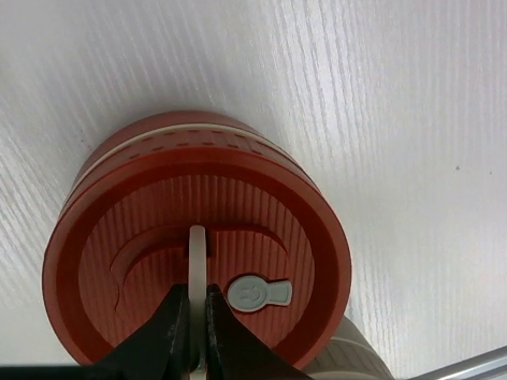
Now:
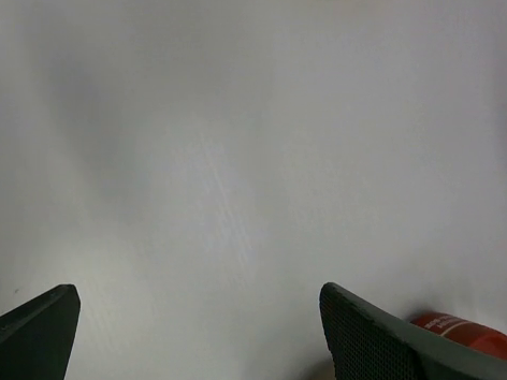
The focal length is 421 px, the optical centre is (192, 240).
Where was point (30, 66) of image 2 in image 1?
out of view
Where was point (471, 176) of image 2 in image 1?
out of view
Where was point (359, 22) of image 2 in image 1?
out of view
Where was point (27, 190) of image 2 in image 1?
out of view
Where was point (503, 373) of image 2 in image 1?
on the gripper
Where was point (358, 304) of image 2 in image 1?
on the gripper
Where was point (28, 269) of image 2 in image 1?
out of view
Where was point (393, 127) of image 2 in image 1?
out of view
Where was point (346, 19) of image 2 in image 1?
out of view
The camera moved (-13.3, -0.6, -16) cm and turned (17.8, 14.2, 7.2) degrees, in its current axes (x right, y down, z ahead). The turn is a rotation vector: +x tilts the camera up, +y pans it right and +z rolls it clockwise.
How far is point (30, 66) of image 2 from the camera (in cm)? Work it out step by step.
In image 1: out of view, so can't triangulate
Depth: about 25.1 cm
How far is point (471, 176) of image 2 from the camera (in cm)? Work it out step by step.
In image 1: out of view, so can't triangulate
Depth: about 42.6 cm
